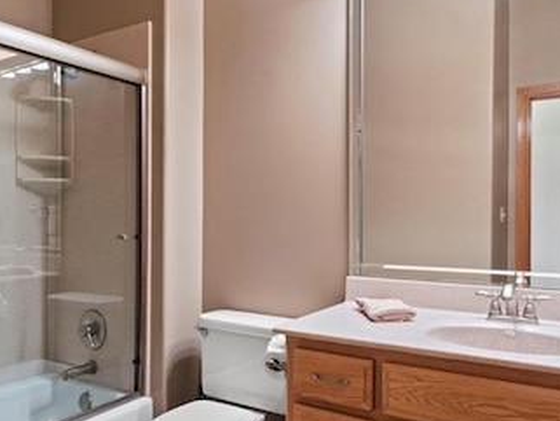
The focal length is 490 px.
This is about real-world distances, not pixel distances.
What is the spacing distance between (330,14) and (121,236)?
1.38 m

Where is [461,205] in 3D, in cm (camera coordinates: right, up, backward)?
(68, 2, -180)

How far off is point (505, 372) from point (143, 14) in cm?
211

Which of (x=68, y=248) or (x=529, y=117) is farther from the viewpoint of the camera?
(x=68, y=248)

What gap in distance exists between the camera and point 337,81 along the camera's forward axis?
203cm

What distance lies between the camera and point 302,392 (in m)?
1.46

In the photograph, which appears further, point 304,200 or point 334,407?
point 304,200

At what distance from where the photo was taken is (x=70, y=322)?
246cm

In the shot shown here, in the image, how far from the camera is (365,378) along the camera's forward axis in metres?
1.35

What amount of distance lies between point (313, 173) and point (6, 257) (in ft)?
4.93

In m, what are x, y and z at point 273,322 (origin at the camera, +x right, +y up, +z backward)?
(-0.03, -0.47, -2.03)

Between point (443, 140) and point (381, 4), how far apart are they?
610mm

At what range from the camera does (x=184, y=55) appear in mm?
2331

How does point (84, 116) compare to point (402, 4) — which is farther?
point (84, 116)

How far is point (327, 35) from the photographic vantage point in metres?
2.05

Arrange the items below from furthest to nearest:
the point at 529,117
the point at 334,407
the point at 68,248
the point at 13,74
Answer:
the point at 68,248 → the point at 13,74 → the point at 529,117 → the point at 334,407

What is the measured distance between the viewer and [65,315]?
8.11 feet

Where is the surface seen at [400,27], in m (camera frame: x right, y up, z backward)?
(0.48, 0.72, -1.92)

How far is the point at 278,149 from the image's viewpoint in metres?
2.18

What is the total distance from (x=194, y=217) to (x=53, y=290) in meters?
0.83

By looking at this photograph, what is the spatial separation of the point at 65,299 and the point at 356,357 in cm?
170

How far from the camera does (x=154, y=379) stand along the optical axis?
2.27 meters

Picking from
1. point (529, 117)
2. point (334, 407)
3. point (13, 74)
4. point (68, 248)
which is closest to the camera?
point (334, 407)
